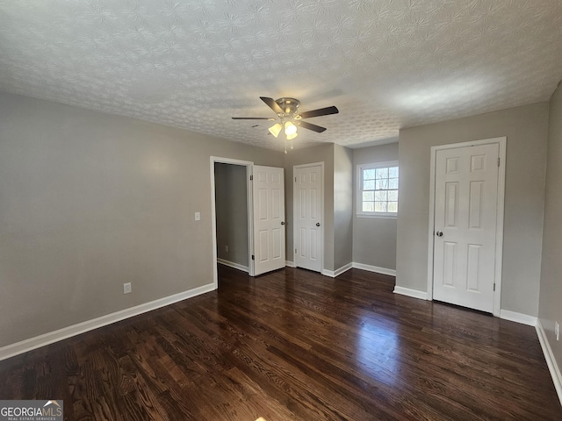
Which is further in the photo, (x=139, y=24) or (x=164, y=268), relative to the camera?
(x=164, y=268)

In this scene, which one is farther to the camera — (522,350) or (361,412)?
(522,350)

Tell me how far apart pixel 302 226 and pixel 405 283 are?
2.01 metres

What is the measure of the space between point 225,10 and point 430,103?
219 centimetres

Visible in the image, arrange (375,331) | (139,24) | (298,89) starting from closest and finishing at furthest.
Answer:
1. (139,24)
2. (298,89)
3. (375,331)

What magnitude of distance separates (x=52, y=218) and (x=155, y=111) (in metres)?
1.52

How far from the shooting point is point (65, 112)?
2391 mm

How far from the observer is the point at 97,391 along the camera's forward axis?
175 cm

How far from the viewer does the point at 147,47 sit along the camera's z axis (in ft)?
4.93

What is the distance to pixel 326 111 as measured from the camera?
1.97m

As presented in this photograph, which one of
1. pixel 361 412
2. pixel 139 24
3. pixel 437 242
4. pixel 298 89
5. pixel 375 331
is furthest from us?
pixel 437 242

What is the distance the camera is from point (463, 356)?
2082 mm

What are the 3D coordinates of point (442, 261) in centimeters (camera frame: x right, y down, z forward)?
(216, 69, 311)

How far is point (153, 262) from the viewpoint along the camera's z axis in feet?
10.0

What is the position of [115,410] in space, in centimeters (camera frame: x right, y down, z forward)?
(-113, 137, 159)

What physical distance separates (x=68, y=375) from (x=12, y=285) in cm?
102

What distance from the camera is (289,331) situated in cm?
250

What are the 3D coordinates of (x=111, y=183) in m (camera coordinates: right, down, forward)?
(-1.97, -0.31, 2.69)

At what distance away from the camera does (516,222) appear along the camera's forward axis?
8.52 feet

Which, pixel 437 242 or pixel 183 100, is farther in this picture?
pixel 437 242

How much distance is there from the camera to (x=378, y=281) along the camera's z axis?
3998mm

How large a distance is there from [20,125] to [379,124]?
389 centimetres

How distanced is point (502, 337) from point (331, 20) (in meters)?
3.24
